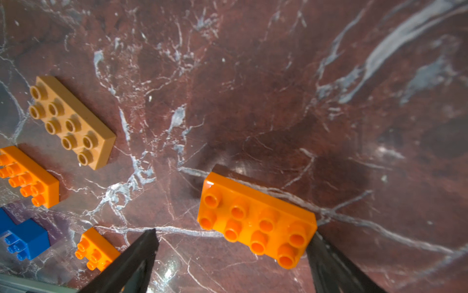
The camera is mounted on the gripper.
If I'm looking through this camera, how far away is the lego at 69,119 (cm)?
Close to 11.1 centimeters.
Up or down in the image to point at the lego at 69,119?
The gripper should go up.
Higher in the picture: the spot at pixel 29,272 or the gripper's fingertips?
The gripper's fingertips are higher in the picture.
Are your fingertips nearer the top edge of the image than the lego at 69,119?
No.
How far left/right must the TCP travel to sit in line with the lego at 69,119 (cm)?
I'd say 11.0 centimeters left.
